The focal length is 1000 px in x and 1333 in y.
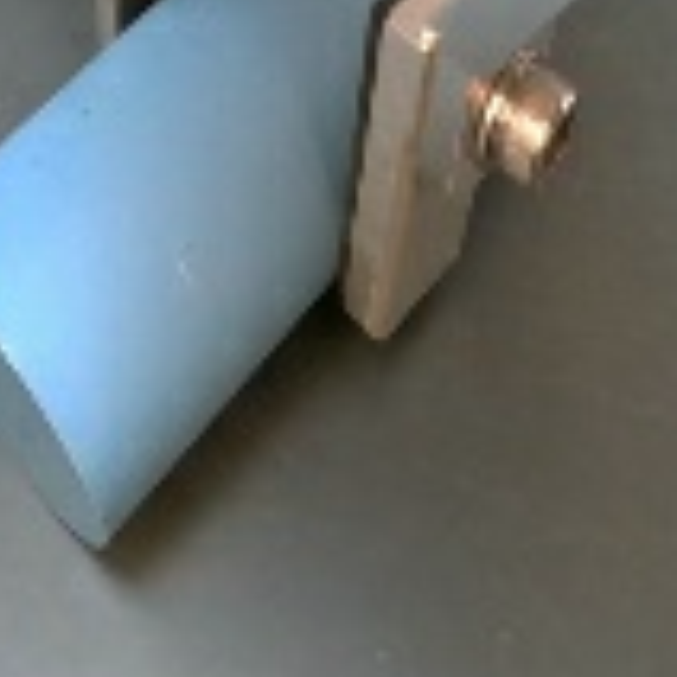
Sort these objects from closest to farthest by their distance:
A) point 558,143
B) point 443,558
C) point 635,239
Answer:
point 558,143 < point 443,558 < point 635,239

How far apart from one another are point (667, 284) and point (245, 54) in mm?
67

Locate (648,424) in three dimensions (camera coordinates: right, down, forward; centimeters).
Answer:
(4.1, 0.9, 14.1)

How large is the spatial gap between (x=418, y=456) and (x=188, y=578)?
0.109 ft

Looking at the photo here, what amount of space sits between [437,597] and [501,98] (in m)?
0.05

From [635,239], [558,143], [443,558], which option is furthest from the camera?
[635,239]

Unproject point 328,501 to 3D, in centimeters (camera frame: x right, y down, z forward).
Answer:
(-0.1, 1.6, 13.3)

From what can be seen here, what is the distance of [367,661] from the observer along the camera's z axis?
12.4 centimetres

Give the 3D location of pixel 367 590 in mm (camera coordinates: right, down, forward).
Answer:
(3, 24, 128)

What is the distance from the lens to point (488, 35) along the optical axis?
109 mm

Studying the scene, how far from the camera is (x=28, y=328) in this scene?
0.357ft

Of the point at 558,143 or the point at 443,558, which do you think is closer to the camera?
the point at 558,143

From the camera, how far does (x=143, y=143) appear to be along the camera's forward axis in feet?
0.39

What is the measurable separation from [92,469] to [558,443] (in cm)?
6.3

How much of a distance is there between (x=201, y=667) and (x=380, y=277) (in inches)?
1.67

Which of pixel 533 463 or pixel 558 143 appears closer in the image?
pixel 558 143

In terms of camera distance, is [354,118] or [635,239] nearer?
[354,118]

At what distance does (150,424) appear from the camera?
116 millimetres

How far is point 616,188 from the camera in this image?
16.0 cm

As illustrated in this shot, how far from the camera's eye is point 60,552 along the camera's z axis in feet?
0.42

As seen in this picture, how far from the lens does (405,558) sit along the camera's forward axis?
0.426ft

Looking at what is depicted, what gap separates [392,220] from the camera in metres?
0.12
